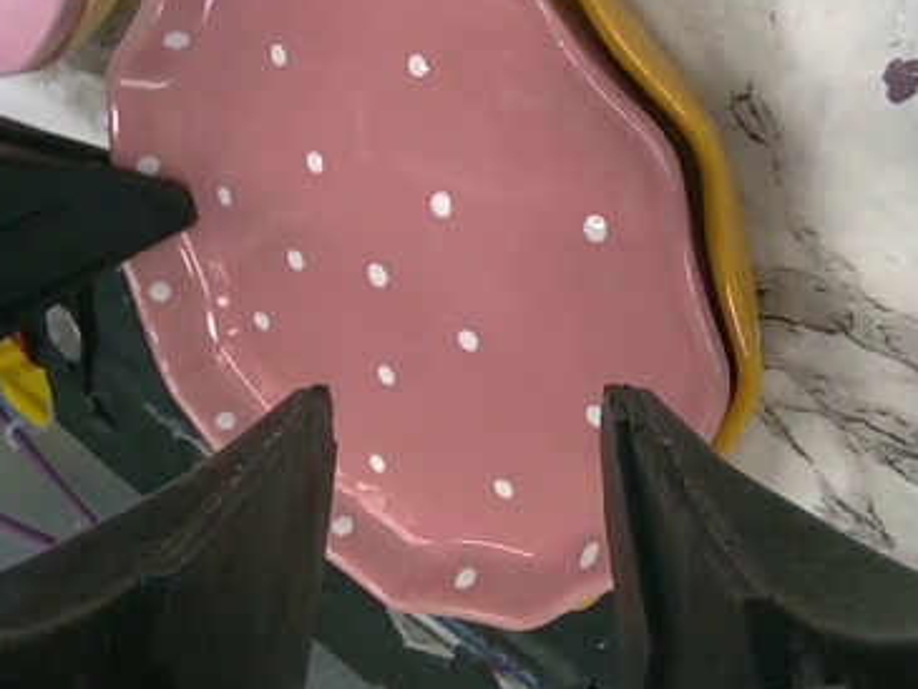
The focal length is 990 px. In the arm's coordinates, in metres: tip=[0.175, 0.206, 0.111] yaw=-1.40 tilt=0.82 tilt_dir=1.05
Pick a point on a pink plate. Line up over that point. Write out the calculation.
Pink plate: at (443, 232)
Spot straight below the gripper: (721, 263)
Offset right in the image ≈ -0.074 m
Offset up in the image ≈ -0.007 m, after correcting for the viewing angle (in raw pixels, the point is above the landing spot)
Image right, in the arm's axes = (cos(yaw), sin(yaw)) = (cos(-1.40), sin(-1.40)) = (0.170, -0.985)
Image up, in the arm's axes = (-sin(yaw), cos(yaw)) = (0.985, 0.170)
Move = offset right * image right + offset up * image up = -0.074 * (0.170, -0.985) + (-0.007) * (0.985, 0.170) = (-0.019, 0.072) m
Goal = tip + move = (0.175, 0.206) + (-0.019, 0.072) = (0.156, 0.278) m
Distance to move = sqrt((-0.019)^2 + 0.072^2) = 0.074 m
Lined up before the move (within 0.02 m)? 0.074 >= 0.02, so no
